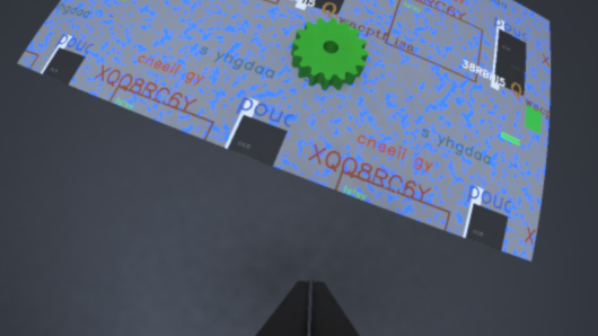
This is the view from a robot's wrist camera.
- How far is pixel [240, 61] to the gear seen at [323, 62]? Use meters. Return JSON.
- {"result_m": 0.061}
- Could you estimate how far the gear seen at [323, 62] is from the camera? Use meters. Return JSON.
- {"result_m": 0.252}
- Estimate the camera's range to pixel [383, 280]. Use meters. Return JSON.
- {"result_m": 0.230}
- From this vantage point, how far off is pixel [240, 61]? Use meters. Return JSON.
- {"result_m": 0.265}
